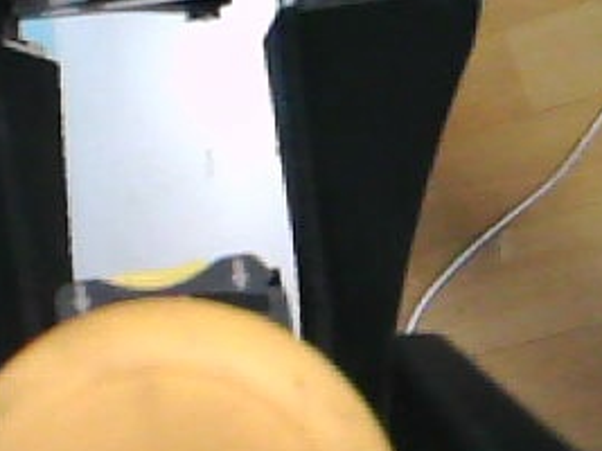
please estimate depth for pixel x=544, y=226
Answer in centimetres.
It's about 127.5 centimetres away.
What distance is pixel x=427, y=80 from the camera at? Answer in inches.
Roughly 5.3 inches from the viewpoint.
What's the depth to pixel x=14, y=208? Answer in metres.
Maybe 0.131 metres.
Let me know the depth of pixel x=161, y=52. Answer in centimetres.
About 49.0 centimetres from the camera.
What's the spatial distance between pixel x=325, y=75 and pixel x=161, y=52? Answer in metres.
Estimated: 0.367 metres.
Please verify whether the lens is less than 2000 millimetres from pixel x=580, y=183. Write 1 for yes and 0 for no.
1
